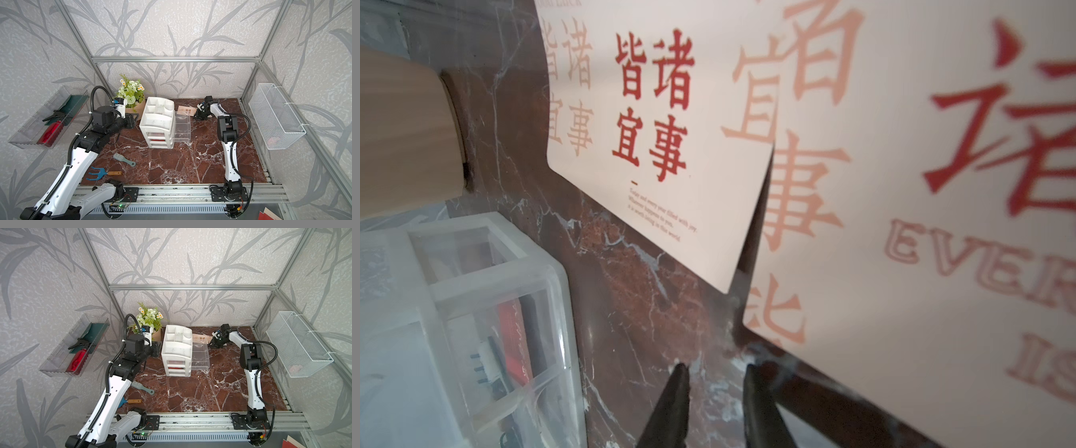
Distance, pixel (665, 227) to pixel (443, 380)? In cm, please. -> ~16.5 centimetres.
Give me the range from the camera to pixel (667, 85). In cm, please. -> ~9.4 centimetres.
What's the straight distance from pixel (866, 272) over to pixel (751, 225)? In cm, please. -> ~3.3 centimetres.
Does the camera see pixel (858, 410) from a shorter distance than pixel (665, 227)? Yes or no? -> Yes.
